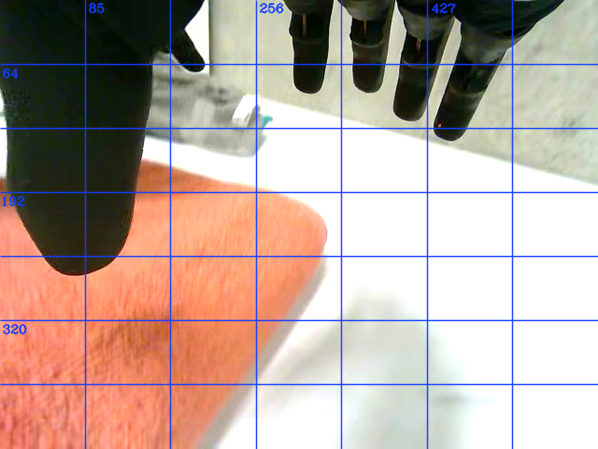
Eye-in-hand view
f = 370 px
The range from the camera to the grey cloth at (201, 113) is 50.9 centimetres.
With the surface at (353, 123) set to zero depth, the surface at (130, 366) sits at -58.5 centimetres.
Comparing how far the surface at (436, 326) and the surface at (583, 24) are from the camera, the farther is the surface at (583, 24).
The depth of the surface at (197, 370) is 14.9 centimetres.
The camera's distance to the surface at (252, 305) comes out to 18.3 centimetres.
